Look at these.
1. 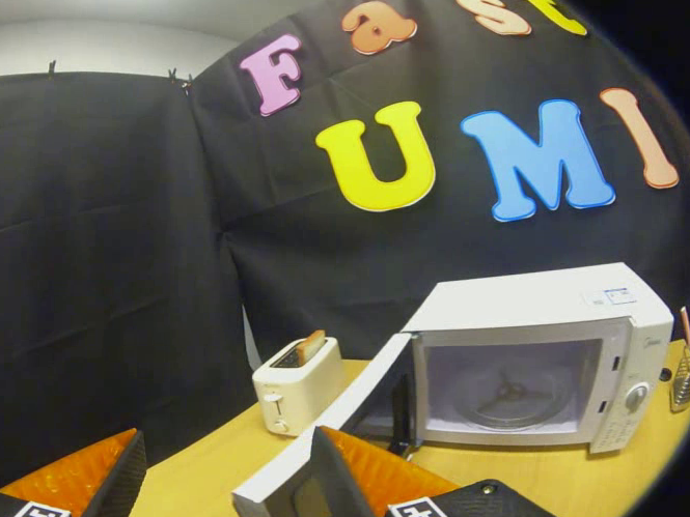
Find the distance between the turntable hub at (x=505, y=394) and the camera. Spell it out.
Nineteen inches
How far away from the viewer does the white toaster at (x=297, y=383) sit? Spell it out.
Twenty-two inches
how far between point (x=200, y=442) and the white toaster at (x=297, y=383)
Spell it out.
Eleven inches
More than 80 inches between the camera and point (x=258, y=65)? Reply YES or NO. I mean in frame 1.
NO
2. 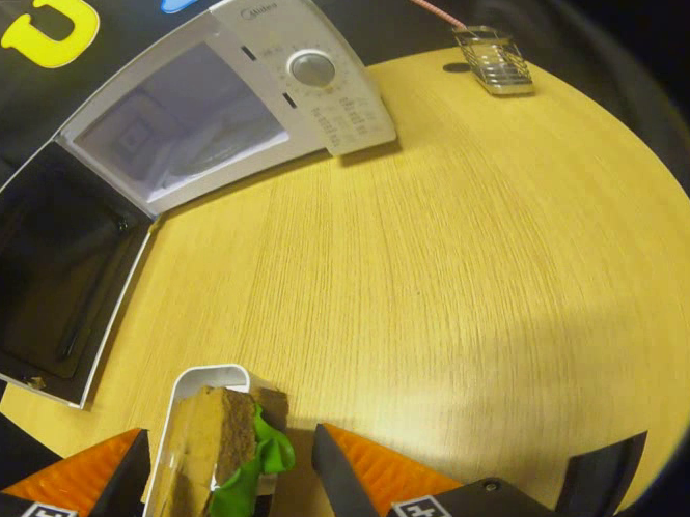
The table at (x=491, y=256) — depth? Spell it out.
Ten inches
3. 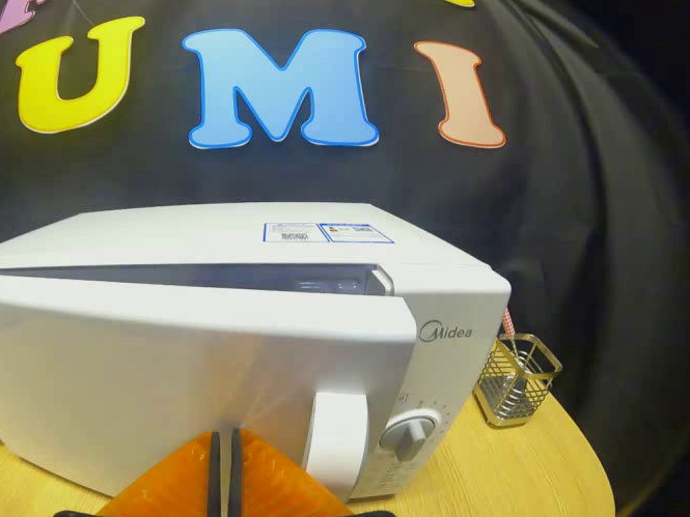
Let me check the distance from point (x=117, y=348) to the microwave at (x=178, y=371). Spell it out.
One inch
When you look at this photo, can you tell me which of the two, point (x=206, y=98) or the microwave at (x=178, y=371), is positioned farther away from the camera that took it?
Point (x=206, y=98)
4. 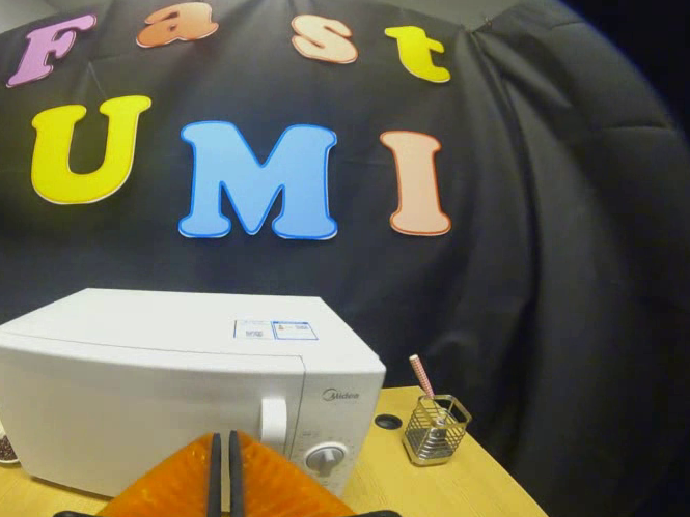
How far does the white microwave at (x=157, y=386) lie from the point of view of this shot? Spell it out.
Eight inches
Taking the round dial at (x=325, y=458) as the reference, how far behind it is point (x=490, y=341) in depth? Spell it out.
Nineteen inches
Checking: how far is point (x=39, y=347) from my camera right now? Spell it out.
Seven inches
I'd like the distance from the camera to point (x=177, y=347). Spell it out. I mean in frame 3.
Four inches
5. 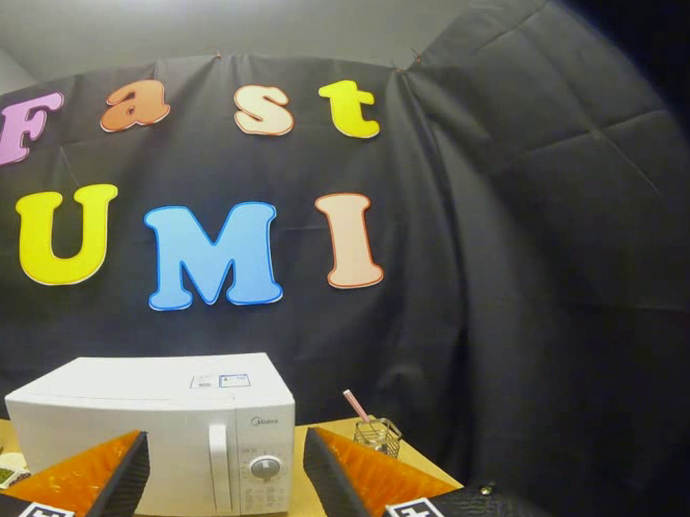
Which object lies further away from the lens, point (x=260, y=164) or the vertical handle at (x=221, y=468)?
Point (x=260, y=164)
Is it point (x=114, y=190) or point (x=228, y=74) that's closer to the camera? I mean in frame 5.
Point (x=114, y=190)
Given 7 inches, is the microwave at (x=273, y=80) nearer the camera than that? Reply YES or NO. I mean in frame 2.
NO
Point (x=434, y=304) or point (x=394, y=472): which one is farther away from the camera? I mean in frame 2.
Point (x=434, y=304)
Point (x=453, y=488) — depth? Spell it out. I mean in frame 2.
Three inches
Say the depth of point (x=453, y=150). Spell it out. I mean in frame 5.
Thirty-six inches
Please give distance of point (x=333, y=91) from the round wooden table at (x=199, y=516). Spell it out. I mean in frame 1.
Forty-seven inches
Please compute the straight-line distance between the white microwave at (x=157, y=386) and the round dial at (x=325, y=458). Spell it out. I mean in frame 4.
Seven inches
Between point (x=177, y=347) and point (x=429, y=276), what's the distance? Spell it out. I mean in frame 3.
Five inches
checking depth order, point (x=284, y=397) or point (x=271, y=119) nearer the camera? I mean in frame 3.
Point (x=284, y=397)
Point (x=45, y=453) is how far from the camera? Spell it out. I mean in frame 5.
Nine inches
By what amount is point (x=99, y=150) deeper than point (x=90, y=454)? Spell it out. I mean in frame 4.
Fifteen inches
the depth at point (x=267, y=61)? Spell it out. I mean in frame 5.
Thirty-nine inches
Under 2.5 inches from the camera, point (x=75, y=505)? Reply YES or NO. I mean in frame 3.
NO
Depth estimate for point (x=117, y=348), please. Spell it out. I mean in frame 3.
Four inches
